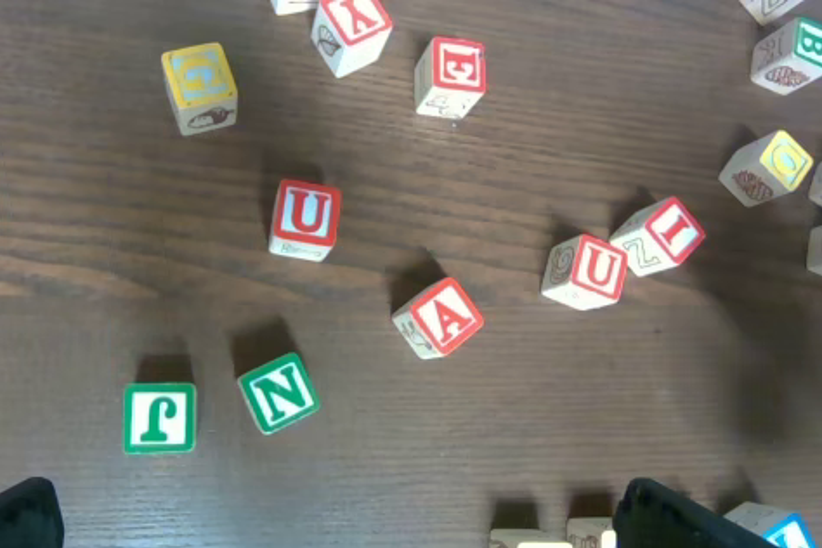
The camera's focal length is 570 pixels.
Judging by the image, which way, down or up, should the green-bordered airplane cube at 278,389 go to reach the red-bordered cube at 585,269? up
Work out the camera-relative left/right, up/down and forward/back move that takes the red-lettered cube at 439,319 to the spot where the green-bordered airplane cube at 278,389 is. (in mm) 78 left, then 32 down, then 20 back
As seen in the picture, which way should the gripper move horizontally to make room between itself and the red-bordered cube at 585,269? left
